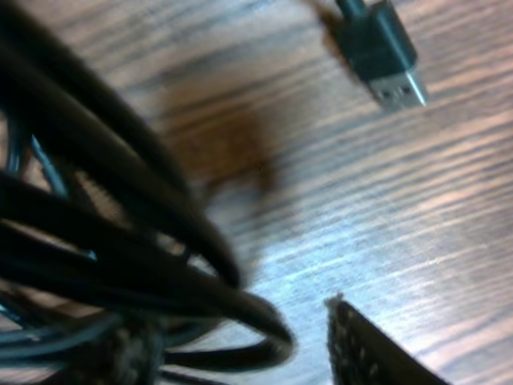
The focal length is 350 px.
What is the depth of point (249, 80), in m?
0.100
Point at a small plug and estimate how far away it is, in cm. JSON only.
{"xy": [376, 47], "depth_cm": 8.5}
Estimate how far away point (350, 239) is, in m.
0.119
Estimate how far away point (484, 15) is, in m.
0.097
